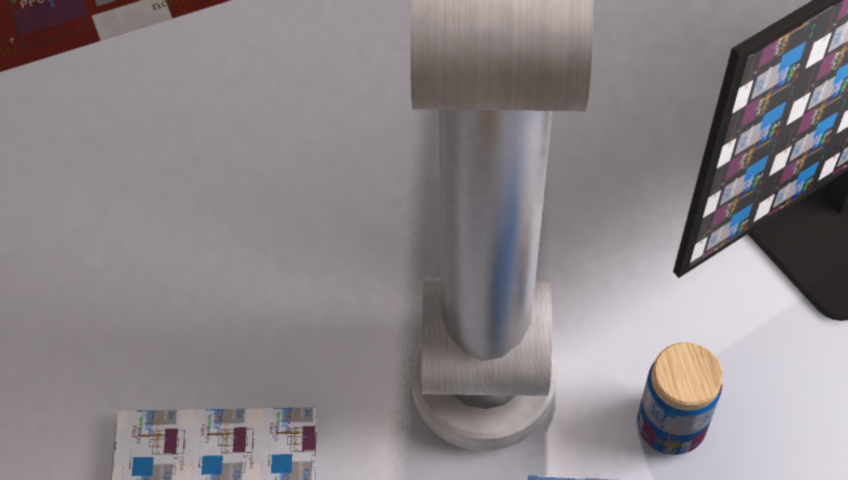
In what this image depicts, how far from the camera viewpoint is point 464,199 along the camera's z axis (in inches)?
41.62

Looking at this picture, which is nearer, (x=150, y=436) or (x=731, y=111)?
(x=731, y=111)

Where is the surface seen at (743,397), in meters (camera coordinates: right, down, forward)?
(0.291, 0.144, 1.386)

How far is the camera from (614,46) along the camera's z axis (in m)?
1.588

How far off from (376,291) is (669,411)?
316 mm

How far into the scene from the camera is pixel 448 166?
1.042 meters

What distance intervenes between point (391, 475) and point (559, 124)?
41.1 cm

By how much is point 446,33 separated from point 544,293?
0.422m

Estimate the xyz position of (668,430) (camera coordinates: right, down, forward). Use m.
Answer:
(0.211, 0.164, 1.311)

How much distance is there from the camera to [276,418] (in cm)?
136.6

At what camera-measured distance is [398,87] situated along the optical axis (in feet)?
5.136

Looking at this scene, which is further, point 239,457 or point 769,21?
point 769,21

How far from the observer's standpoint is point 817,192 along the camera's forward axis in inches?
58.39

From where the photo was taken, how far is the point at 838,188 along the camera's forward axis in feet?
4.747

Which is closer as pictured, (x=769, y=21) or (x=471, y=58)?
(x=471, y=58)

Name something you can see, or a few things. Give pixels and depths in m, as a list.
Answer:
- jar (679,398): 1.266 m

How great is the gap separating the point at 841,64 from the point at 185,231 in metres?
0.654

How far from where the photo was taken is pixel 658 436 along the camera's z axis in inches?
52.39
